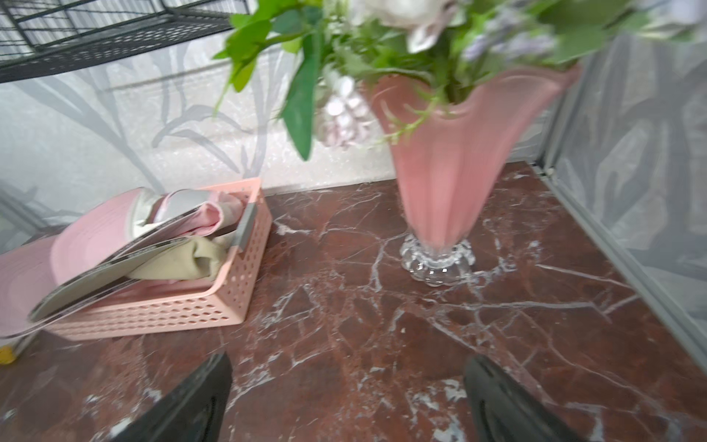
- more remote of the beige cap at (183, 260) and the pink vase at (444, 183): the beige cap
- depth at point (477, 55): 4 in
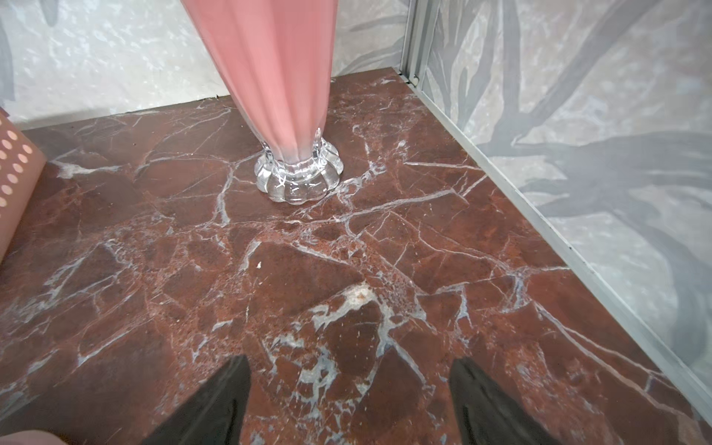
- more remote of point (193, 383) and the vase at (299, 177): the vase at (299, 177)
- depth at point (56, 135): 12 in
